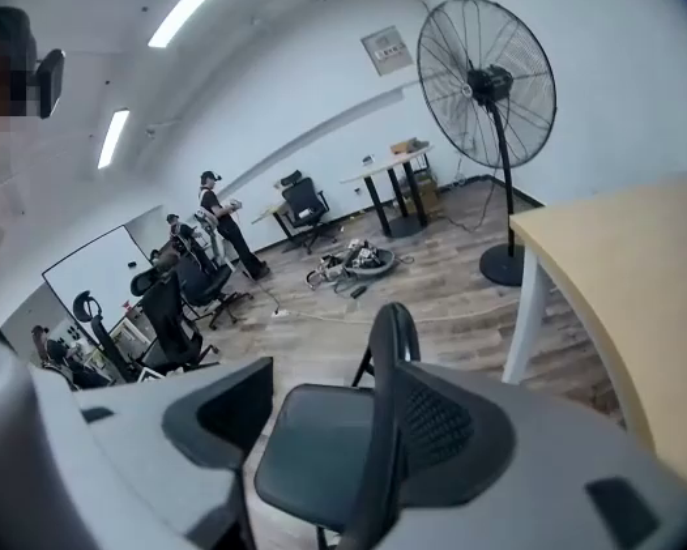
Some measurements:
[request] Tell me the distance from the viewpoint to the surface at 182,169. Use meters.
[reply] Roughly 2.948 meters
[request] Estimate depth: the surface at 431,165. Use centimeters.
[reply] Roughly 247.1 centimeters
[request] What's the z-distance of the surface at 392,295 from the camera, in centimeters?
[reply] Roughly 143.5 centimeters
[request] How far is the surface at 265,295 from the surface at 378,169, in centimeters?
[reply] Roughly 188.5 centimeters
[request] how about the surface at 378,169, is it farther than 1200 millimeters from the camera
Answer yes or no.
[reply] Yes
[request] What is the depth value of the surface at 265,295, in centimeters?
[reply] Roughly 232.5 centimeters
